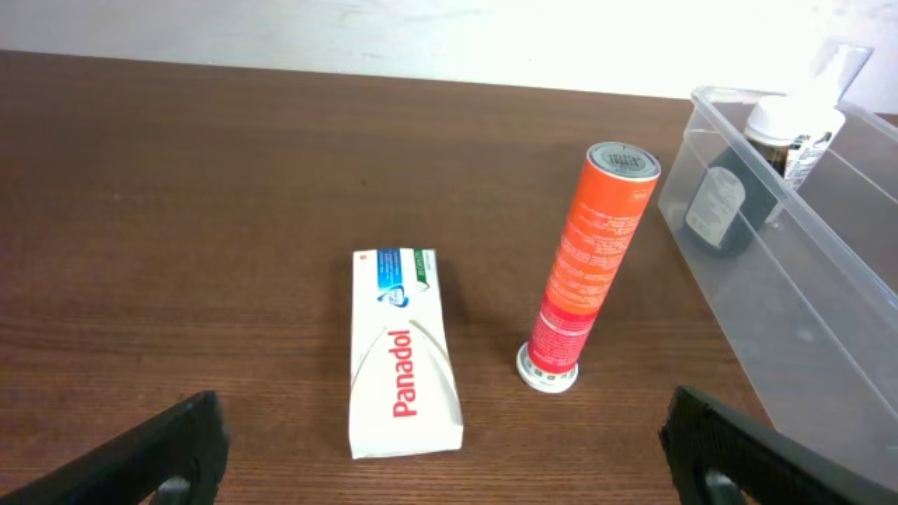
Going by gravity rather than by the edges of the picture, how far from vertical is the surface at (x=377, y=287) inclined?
Approximately 84°
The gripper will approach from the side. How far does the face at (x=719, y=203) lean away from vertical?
Approximately 3°
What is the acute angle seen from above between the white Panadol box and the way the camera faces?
Approximately 12°
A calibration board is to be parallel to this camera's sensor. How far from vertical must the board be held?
Approximately 42°
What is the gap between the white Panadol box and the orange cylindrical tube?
Approximately 4.2 centimeters
